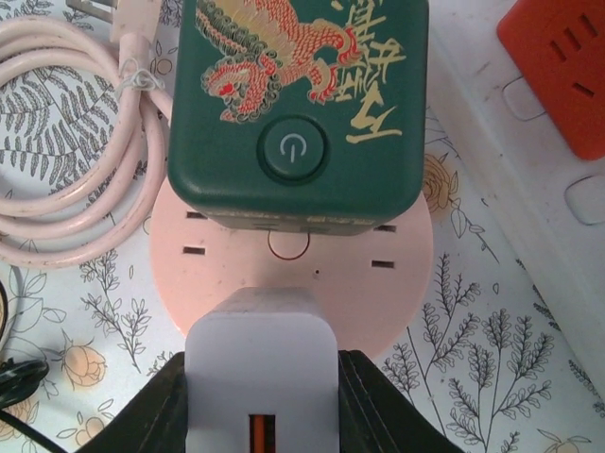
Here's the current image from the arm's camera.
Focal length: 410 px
Question: If the arm drove the camera straight at either of the power button at x=293, y=145 or the round pink socket at x=366, y=271 at the same speed, which would leave more time to stop before impact?
Answer: The round pink socket.

Question: Compared with the power button at x=293, y=145, does the round pink socket at x=366, y=271 need the focus ring turned more toward infinity?
Answer: Yes.

Question: If the photo were read like a map with north at the top, which of the round pink socket at x=366, y=271 or the power button at x=293, y=145 would be further north?
Answer: The power button.

